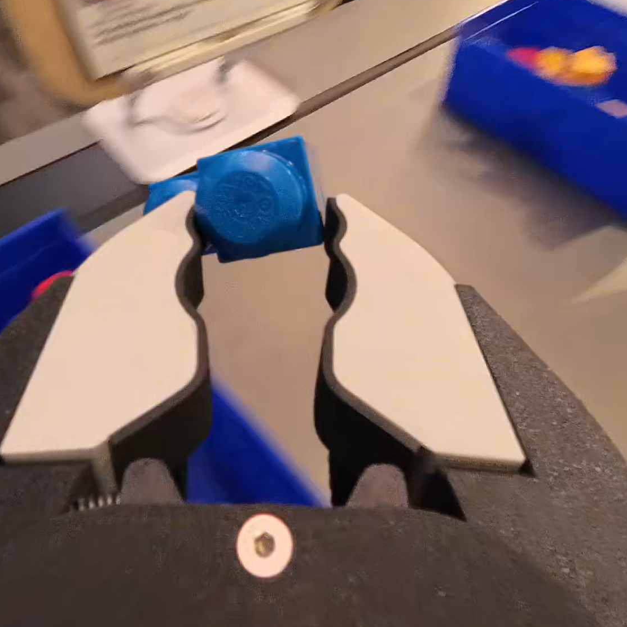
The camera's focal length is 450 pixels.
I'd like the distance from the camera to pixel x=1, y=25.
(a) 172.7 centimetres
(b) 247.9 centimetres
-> (a)
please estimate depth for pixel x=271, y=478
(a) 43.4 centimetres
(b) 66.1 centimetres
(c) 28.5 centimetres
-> (c)
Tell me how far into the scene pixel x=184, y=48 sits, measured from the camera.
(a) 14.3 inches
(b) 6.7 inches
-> (a)
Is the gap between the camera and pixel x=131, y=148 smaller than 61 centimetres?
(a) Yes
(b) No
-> (a)
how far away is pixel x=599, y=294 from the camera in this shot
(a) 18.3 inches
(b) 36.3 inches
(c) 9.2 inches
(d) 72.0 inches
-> (a)
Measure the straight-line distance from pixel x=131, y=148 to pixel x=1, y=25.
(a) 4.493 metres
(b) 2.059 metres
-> (b)
